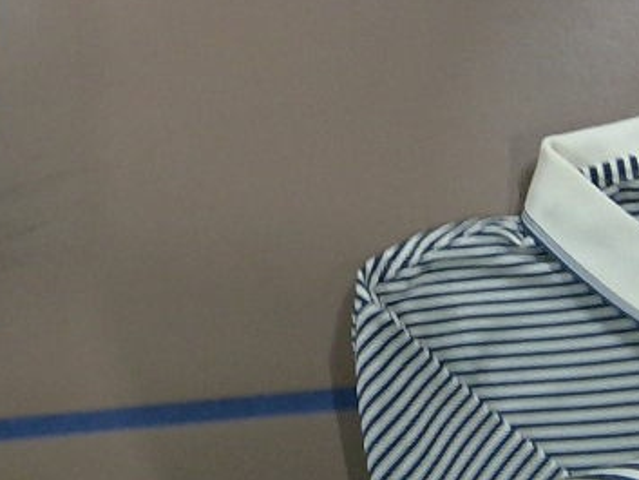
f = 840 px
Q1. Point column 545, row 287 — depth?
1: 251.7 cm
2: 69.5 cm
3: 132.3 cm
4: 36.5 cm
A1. 4: 36.5 cm

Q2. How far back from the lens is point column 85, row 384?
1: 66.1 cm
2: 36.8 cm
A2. 2: 36.8 cm

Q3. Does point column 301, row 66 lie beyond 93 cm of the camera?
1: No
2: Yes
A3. 1: No

